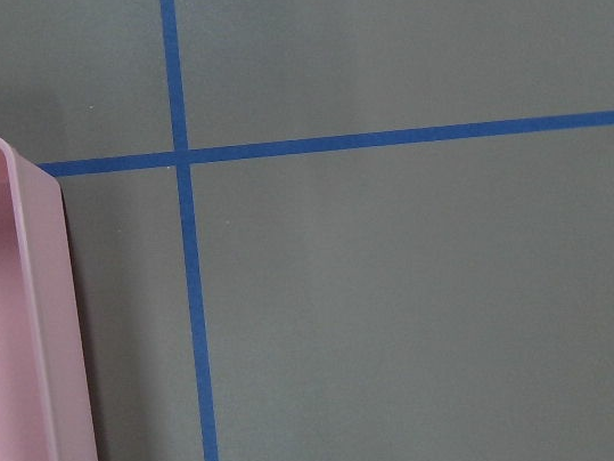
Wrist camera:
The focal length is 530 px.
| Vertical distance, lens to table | 377 millimetres. |
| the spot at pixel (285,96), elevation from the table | 0 millimetres. |
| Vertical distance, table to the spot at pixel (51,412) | 103 millimetres. |
